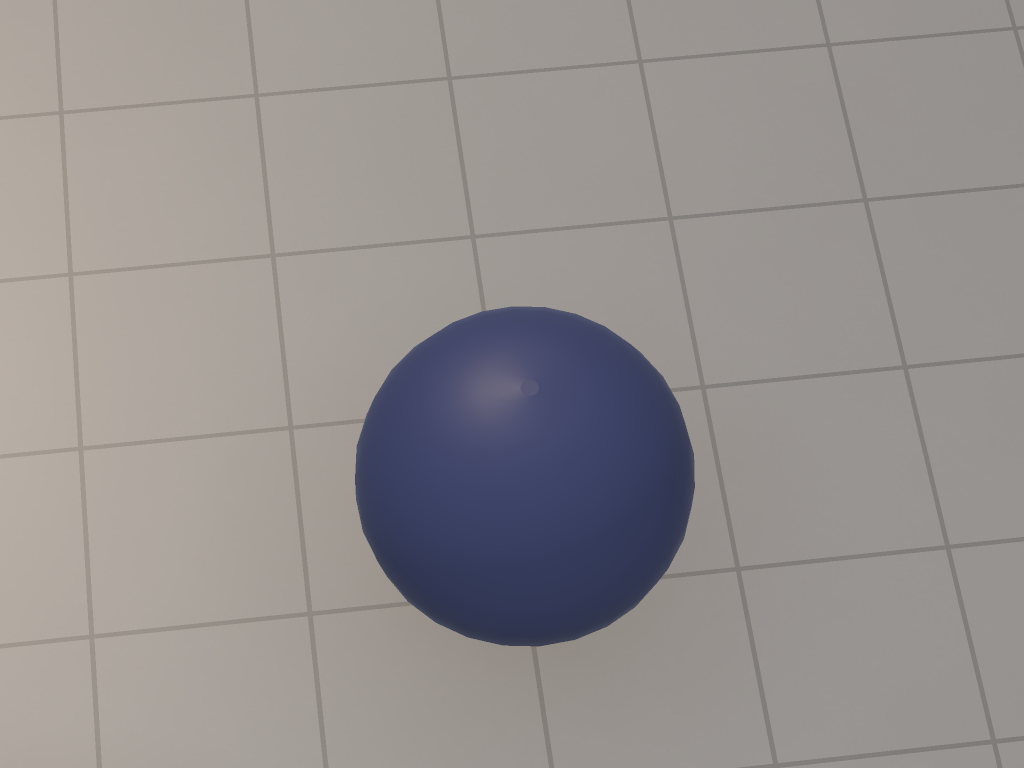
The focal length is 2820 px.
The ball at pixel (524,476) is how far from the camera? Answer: 44.3 cm
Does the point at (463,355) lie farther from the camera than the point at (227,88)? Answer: No
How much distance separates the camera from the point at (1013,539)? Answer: 50.0 cm
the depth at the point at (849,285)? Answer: 52.7 cm
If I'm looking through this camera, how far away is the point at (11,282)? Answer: 52.3 cm
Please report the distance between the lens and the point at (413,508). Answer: 45.0 cm
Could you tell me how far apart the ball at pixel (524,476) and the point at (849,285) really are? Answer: 10.9 cm
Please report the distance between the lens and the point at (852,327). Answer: 52.3 cm
